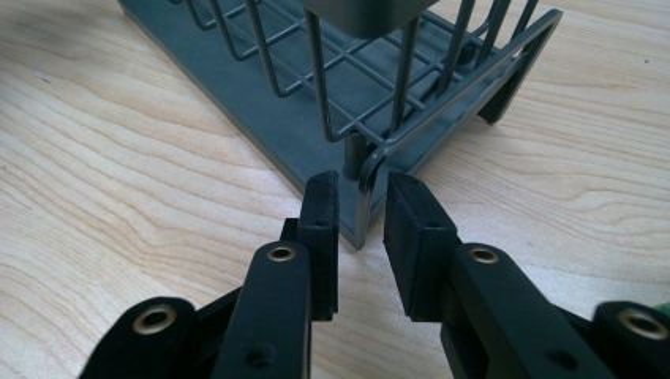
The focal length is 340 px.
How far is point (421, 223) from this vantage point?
0.243 feet

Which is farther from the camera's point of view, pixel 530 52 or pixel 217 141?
pixel 217 141

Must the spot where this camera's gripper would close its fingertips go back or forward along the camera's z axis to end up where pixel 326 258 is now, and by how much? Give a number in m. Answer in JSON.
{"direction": "back", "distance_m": 0.037}

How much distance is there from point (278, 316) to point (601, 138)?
0.574 feet

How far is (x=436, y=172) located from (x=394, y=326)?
6.9 centimetres

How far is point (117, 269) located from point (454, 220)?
0.14 metres

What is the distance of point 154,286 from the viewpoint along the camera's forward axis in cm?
13.6

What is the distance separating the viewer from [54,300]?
0.14m

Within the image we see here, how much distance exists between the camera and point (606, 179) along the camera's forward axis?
14.8cm

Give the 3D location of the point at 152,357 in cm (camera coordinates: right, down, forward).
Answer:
(-2.6, 2.5, 5.0)

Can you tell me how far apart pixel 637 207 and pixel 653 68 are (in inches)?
3.54

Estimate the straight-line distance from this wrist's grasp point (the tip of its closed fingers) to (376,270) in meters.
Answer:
0.03

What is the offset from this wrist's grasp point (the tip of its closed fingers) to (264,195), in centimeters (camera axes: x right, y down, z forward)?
(-4.0, -0.4, 4.1)

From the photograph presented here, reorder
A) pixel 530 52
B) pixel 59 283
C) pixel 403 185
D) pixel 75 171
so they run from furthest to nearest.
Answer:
pixel 75 171 → pixel 59 283 → pixel 530 52 → pixel 403 185

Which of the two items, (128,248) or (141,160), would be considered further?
(141,160)

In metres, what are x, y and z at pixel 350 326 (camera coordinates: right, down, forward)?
(0.006, 0.050, 0.125)

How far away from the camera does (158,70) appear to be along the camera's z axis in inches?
7.79

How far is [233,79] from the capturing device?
174 millimetres

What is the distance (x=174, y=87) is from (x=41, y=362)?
0.14 m

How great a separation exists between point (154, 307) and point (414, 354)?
0.301 feet

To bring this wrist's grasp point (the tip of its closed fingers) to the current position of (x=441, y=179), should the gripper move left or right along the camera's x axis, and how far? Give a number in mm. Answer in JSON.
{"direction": "right", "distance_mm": 39}

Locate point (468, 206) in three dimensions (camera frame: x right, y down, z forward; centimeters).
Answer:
(5.7, 0.7, 14.5)

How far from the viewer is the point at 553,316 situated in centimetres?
5.3

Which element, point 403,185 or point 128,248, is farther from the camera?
point 128,248

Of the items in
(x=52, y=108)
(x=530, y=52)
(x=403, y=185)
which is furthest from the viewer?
(x=52, y=108)

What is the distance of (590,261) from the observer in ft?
0.43

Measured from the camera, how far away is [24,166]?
16.8cm
